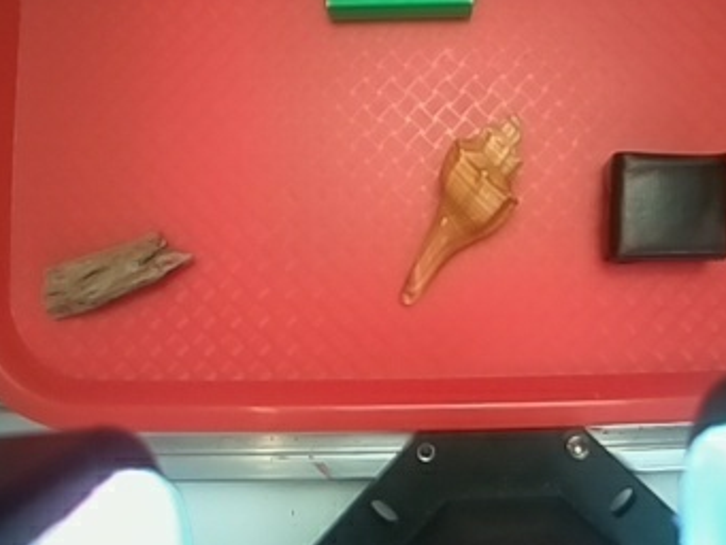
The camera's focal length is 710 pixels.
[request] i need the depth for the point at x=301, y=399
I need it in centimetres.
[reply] 28.9 cm
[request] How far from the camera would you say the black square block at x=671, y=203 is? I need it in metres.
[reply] 0.269 m
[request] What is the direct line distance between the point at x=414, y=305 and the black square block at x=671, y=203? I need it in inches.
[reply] 4.4 in
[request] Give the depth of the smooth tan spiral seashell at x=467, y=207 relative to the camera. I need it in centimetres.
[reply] 26.6 cm
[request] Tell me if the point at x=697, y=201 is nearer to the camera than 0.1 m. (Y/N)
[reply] N
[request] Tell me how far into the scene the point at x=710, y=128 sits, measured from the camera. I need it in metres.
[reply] 0.279 m
